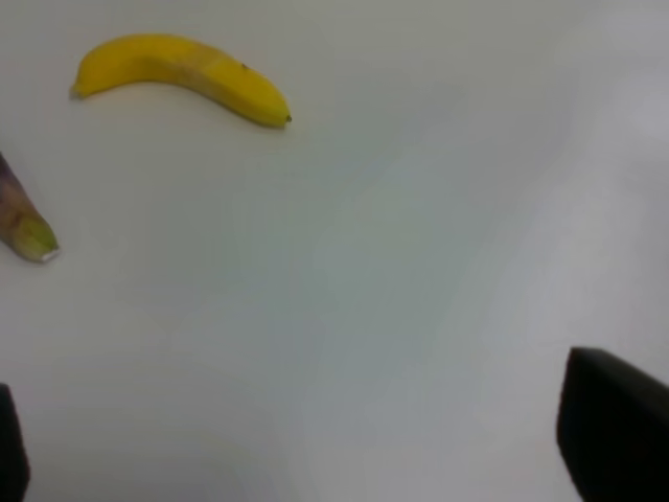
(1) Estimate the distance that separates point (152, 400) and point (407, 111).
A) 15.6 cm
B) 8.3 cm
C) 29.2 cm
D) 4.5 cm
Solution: C)
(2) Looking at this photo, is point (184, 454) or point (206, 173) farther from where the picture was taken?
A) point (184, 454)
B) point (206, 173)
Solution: B)
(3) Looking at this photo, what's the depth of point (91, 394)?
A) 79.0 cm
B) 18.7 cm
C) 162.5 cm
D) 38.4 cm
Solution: D)
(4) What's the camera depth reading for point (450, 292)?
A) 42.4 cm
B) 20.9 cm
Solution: A)
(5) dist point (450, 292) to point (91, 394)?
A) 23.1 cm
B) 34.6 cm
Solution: A)
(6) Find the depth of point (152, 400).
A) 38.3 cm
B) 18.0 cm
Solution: A)
